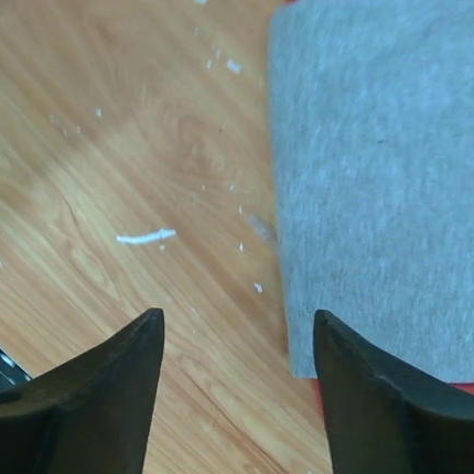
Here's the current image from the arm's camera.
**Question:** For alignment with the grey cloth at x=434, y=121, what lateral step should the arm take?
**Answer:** 0.101 m right.

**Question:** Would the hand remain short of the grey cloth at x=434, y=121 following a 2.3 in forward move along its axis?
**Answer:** Yep.

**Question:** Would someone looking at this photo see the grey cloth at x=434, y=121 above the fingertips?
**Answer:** Yep.

